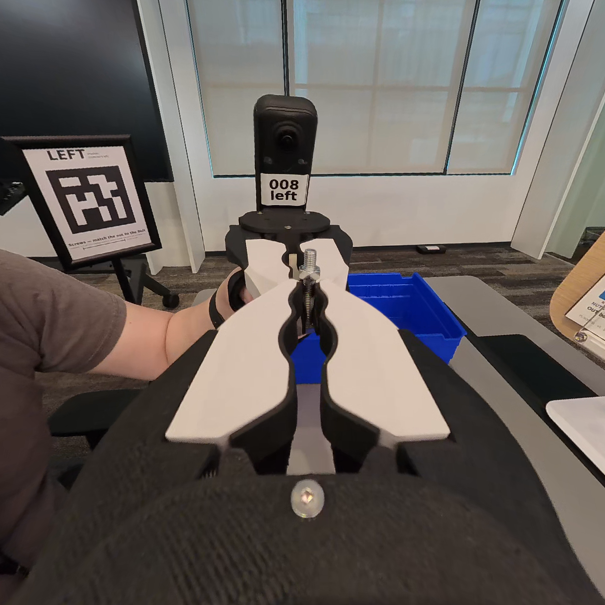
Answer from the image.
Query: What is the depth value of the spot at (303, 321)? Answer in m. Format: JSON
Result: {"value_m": 0.140}
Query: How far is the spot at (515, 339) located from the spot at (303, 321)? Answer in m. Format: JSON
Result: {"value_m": 0.586}
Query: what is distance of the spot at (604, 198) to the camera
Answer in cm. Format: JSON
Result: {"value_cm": 296.1}
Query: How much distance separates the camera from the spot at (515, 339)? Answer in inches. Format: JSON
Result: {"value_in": 21.6}
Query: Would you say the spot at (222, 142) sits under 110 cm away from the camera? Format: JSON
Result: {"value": false}
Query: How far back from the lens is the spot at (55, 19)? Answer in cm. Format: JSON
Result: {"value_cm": 98.9}
